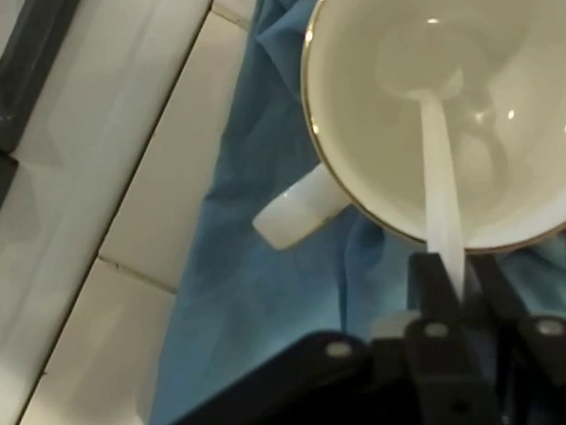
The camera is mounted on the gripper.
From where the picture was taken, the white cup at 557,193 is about 19.0 cm away.
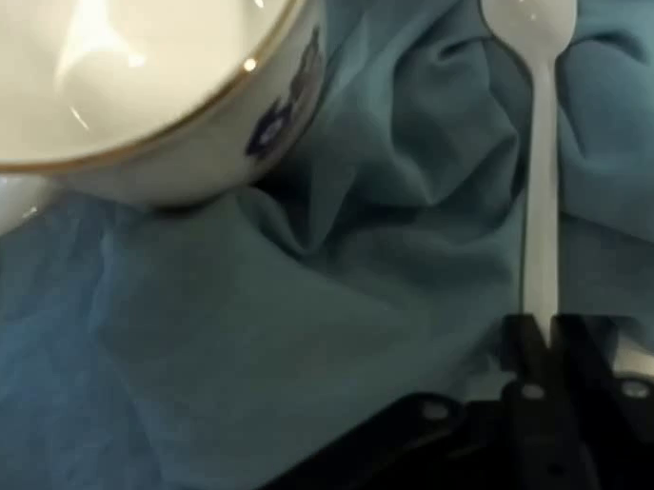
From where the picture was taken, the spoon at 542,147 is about 16.9 cm away.
